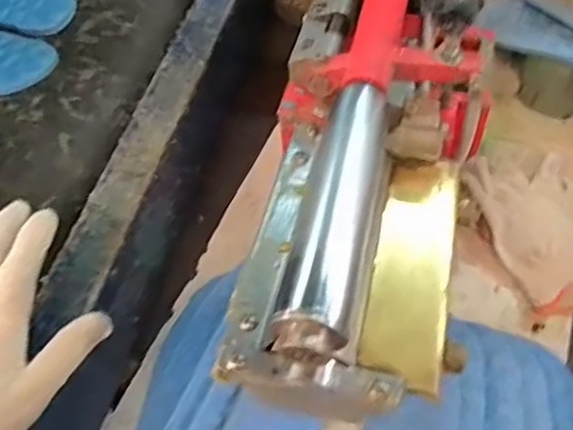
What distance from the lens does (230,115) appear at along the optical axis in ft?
2.127

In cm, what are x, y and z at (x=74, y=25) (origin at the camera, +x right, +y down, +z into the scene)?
(-21.9, -20.2, 65.3)

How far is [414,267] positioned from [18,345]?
0.810ft

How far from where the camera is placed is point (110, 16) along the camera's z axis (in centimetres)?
65.0

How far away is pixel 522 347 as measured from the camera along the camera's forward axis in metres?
0.499

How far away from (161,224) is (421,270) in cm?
27.4

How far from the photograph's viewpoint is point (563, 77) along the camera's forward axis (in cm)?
60.5

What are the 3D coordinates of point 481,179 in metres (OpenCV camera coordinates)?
(0.194, -0.035, 0.571)

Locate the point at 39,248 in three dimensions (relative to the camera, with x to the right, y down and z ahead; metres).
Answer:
(-0.155, 0.019, 0.419)

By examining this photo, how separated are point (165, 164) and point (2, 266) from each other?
6.61 inches

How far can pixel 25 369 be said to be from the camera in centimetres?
40.6

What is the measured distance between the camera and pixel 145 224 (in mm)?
523

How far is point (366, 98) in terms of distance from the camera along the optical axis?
371 mm

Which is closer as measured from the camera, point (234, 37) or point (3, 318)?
point (3, 318)

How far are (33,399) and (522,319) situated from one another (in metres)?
0.393

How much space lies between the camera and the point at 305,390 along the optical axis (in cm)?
32.5

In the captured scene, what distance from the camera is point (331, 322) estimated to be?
296mm

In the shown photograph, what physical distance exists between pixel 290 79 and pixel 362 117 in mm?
95

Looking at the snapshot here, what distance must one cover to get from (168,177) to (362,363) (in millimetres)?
288
